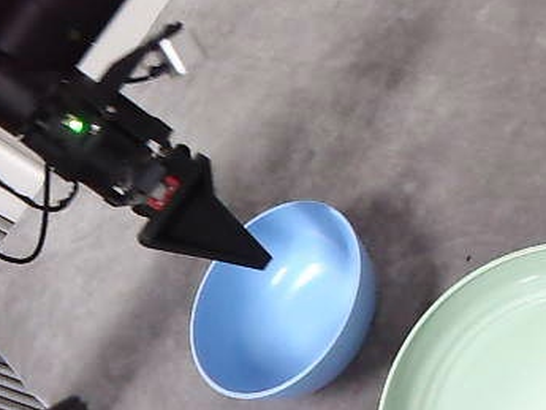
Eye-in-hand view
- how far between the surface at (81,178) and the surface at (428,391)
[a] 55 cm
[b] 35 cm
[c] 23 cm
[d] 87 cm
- c
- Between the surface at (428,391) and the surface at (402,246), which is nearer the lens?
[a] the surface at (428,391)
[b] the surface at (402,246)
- a
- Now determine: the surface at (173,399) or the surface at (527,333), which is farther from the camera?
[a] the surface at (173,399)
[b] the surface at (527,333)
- a
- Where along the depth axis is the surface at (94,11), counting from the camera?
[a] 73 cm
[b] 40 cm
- b
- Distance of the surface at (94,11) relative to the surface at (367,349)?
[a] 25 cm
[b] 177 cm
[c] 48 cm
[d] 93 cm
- a
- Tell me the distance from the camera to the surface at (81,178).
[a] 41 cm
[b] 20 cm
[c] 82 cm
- a
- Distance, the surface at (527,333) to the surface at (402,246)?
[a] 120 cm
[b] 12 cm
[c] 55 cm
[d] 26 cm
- b
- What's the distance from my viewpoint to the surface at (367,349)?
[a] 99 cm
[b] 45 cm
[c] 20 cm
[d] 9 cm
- b
